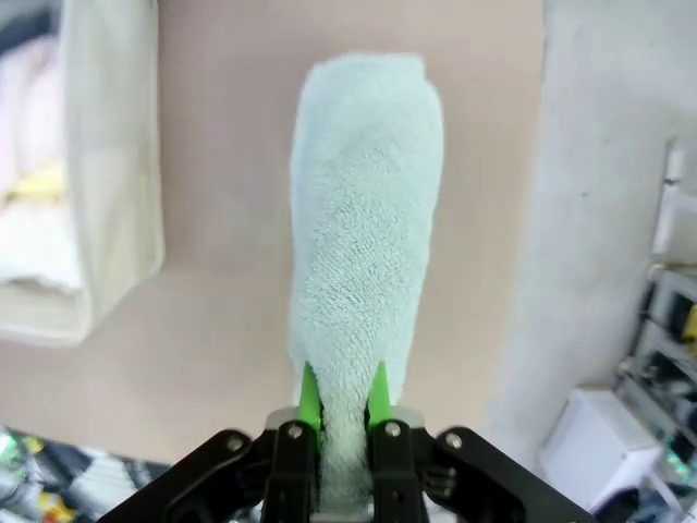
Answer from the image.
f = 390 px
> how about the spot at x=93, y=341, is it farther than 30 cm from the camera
yes
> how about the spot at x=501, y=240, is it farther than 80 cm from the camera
no
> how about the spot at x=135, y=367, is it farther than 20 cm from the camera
yes
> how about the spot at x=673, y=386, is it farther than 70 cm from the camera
yes
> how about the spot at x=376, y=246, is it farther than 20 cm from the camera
no
